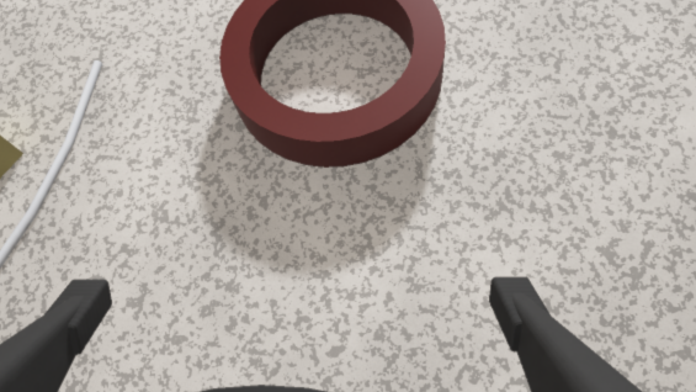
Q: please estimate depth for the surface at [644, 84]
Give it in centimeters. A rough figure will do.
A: 26 cm
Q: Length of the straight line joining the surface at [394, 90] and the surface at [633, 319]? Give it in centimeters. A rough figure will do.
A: 13 cm
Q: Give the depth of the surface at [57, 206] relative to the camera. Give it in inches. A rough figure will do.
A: 11 in
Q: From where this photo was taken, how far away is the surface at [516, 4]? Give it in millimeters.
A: 289 mm
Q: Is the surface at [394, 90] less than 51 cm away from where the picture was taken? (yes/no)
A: Yes
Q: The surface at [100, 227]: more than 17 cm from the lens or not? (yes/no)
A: Yes
